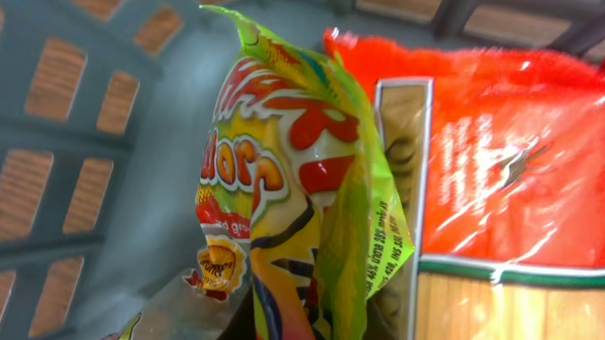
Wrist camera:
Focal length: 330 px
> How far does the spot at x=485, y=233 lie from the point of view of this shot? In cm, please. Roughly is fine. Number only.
9
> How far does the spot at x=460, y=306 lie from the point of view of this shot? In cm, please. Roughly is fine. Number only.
9
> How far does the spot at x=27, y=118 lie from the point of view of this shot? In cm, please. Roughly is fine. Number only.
9
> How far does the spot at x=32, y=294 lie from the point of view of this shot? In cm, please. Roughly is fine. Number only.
10
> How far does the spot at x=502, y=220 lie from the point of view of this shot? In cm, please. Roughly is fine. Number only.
9
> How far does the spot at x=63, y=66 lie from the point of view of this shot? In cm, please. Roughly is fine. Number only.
9
